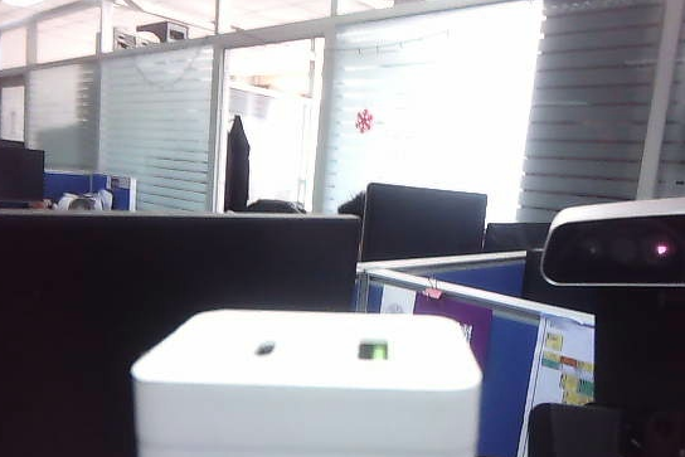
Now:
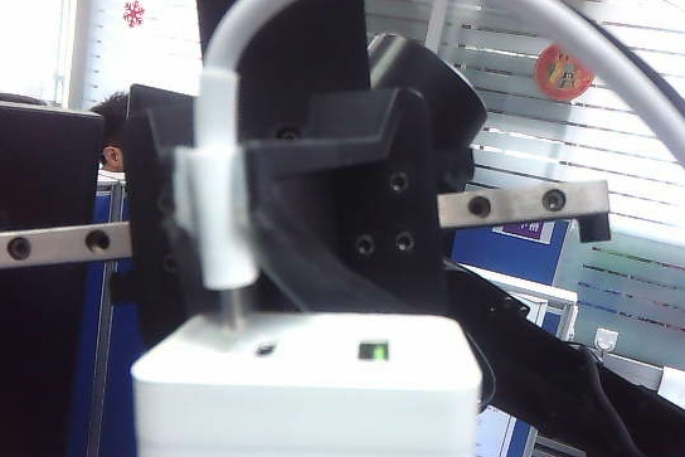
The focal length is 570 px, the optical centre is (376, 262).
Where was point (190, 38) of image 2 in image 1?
[410, 135]
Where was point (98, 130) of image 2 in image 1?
[355, 231]
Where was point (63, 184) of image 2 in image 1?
[327, 278]
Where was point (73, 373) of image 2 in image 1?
hidden
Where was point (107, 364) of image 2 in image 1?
hidden
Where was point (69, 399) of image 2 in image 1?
out of view
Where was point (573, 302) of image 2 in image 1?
out of view
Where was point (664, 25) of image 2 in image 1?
out of view
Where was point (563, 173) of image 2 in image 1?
out of view
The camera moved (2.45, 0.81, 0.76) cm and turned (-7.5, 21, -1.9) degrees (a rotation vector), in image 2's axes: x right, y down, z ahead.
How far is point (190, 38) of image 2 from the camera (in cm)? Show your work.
Same point in image 1: (410, 135)
Lens distortion: small
Without the rotation = (410, 135) rotated by (7.5, -21, 1.9) degrees = (198, 43)
Parallax in x = 198 - 190 = 8 px, too small to triangulate
Depth ≈ 199.6 cm
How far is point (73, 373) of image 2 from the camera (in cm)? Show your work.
Same point in image 1: hidden, so can't triangulate
Depth ≈ 56.5 cm
